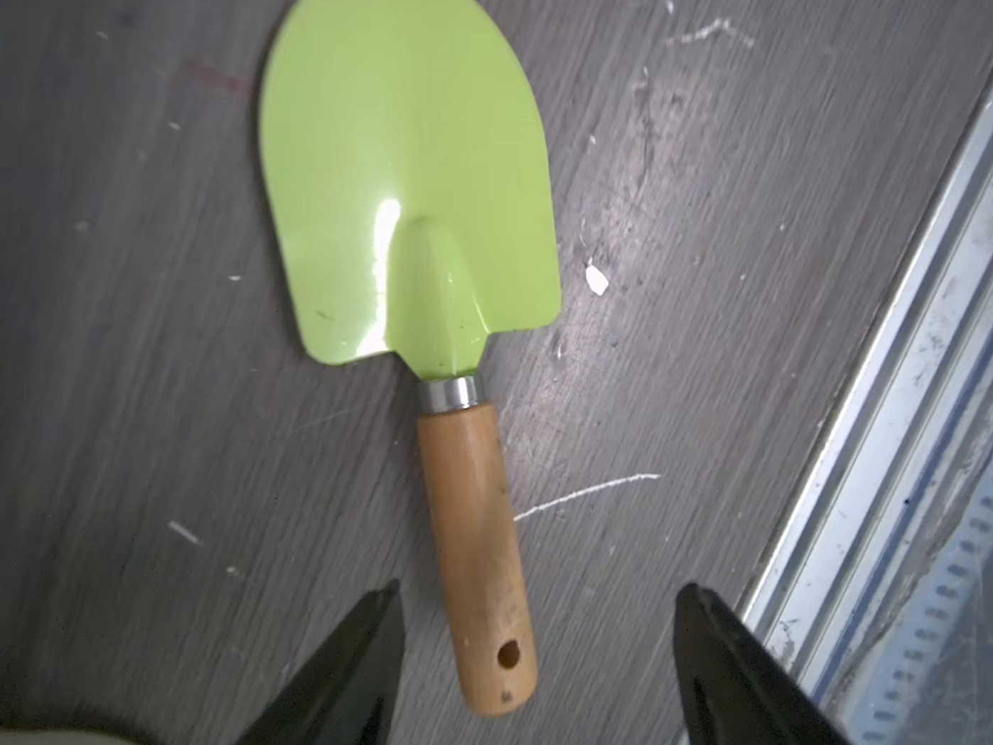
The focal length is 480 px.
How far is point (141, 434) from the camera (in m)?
0.124
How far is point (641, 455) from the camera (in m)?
0.168
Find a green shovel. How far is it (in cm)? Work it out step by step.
Pixel: (401, 121)
Opposite edges: (309, 353), (560, 301)
Apparent size = sqrt((560 - 309)^2 + (353 - 301)^2) = 256 px
True size: about 6.7 cm
Depth = focal length * true size / apparent size = 480 * 6.7 / 256 = 12.6 cm
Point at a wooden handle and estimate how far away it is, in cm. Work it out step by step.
Pixel: (458, 438)
Opposite edges: (455, 412), (504, 712)
Apparent size = sqrt((504 - 455)^2 + (712 - 412)^2) = 304 px
True size: about 7.7 cm
Depth = focal length * true size / apparent size = 480 * 7.7 / 304 = 12.2 cm
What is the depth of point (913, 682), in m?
0.234
